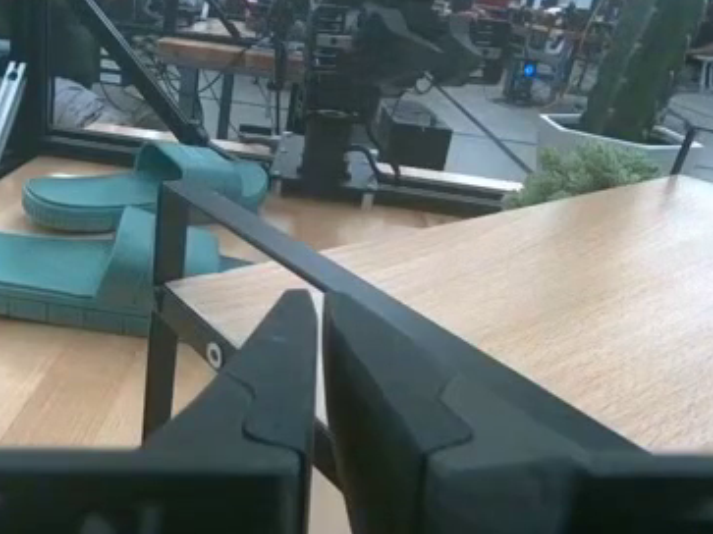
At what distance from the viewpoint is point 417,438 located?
64 millimetres

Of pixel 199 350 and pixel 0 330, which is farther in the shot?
pixel 0 330

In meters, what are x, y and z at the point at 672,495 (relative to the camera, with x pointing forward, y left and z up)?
(0.037, -0.017, -0.012)

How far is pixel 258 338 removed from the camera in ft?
0.274

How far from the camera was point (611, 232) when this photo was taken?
1.010ft

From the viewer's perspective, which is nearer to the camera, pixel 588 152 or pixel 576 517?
pixel 576 517

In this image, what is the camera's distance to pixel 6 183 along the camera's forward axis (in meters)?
0.634

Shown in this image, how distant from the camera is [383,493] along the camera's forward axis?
75mm

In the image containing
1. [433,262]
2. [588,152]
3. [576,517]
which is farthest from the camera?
[588,152]

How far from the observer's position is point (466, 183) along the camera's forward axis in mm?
849

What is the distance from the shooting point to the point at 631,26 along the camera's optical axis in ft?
2.026

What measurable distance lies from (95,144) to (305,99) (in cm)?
27.4

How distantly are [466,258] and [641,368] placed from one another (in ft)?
0.272

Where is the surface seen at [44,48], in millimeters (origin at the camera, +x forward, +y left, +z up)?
(696, 372, 262)

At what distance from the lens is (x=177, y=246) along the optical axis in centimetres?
19.5

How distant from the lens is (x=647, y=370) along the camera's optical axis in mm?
191

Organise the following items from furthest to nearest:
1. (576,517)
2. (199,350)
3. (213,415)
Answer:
1. (199,350)
2. (213,415)
3. (576,517)

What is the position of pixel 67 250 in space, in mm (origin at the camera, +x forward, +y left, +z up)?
(452, 218, 12)

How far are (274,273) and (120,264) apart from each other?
0.233 m

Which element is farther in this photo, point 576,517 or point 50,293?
point 50,293

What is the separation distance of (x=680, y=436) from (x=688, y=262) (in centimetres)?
14.1

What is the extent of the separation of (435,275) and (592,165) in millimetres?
344

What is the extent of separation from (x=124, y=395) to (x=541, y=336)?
0.258m
